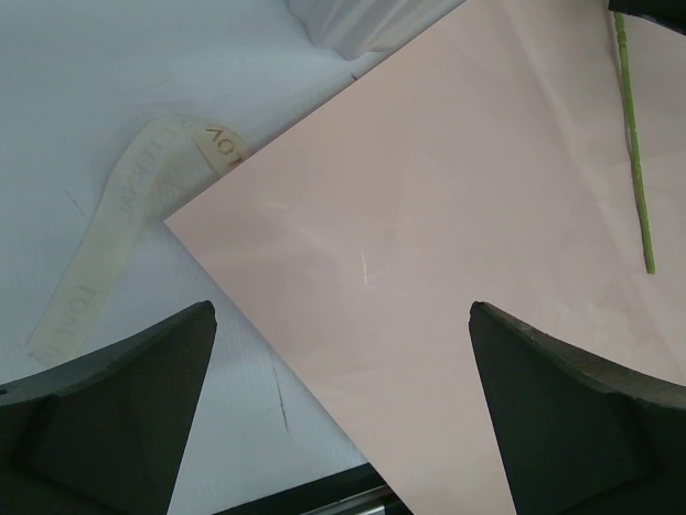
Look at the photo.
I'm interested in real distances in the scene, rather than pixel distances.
the spot at (622, 153) to the spot at (303, 259) dist	27.1 cm
estimated depth of the spot at (496, 362)	12.3 cm
the spot at (622, 153) observed depth	34.4 cm
the spot at (411, 86) depth from viewpoint	28.8 cm
viewer distance to the spot at (475, 502)	34.7 cm
distance camera to the spot at (104, 397)	8.2 cm
farther from camera (the spot at (303, 259) vs the spot at (114, 418))	The spot at (303, 259)
